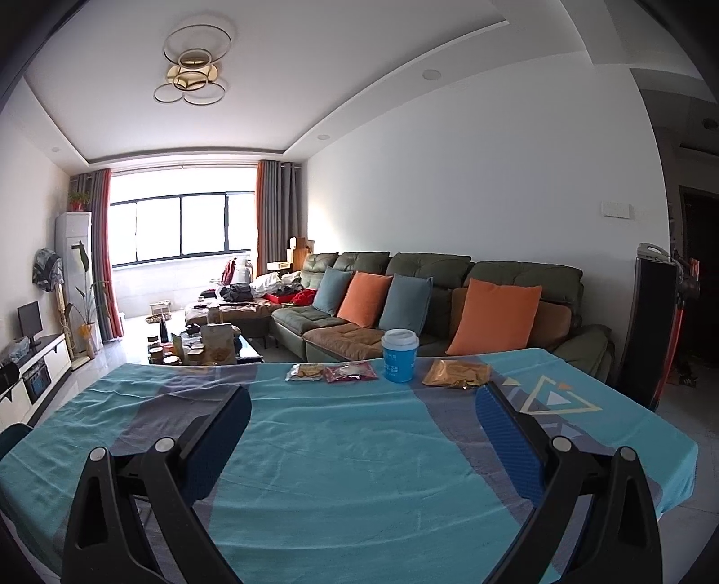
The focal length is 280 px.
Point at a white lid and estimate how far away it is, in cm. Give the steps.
Location: (400, 338)
Edges: (381, 339), (418, 339)
Apparent span = 418 - 381 = 37 px
Physical span: about 5.8 cm
Depth = focal length * physical span / apparent span = 280 * 5.8 / 37 = 43.9 cm
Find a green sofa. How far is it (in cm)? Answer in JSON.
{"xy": [442, 308], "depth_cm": 160.7}
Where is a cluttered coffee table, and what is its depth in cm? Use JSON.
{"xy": [202, 347], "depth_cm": 107.0}
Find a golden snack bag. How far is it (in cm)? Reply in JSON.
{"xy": [458, 373], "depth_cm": 42.6}
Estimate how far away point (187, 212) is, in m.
4.195
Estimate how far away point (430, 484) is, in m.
0.219
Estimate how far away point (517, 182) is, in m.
1.382
